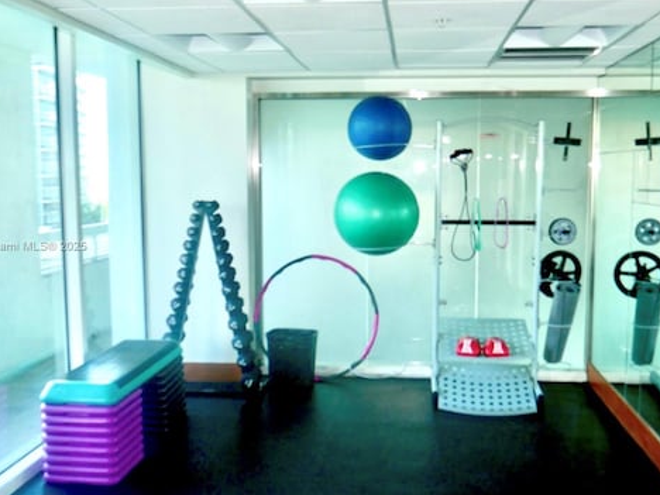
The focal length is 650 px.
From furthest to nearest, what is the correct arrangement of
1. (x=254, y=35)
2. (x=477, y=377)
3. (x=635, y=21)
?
(x=477, y=377)
(x=254, y=35)
(x=635, y=21)

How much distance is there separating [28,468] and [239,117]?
3016 mm

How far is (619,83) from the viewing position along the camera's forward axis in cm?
506

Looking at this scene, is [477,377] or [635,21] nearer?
[635,21]

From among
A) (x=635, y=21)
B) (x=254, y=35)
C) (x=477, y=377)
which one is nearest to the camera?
(x=635, y=21)

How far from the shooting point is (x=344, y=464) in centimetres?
398

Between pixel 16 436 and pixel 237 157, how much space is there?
104 inches

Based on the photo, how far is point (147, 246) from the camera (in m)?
5.55

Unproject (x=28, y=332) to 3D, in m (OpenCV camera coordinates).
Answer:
(-1.88, 0.53, 4.13)

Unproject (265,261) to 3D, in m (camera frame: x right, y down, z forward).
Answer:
(-0.57, 0.12, 5.76)

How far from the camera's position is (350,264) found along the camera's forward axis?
5658 mm

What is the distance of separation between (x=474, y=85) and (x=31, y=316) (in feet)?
12.4

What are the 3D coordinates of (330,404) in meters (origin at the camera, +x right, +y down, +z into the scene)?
(0.01, 1.22, 5.06)

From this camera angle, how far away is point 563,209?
5.43 metres

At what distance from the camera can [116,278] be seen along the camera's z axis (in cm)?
556

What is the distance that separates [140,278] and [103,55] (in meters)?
1.82

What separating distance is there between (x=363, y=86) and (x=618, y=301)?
2.71 metres

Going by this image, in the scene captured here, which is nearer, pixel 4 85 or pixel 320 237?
pixel 4 85

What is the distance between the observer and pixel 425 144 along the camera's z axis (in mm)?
5450

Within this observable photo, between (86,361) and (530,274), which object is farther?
(530,274)

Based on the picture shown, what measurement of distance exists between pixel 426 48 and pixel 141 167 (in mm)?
2617

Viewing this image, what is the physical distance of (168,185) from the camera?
217 inches

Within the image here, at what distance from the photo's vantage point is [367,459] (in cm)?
406
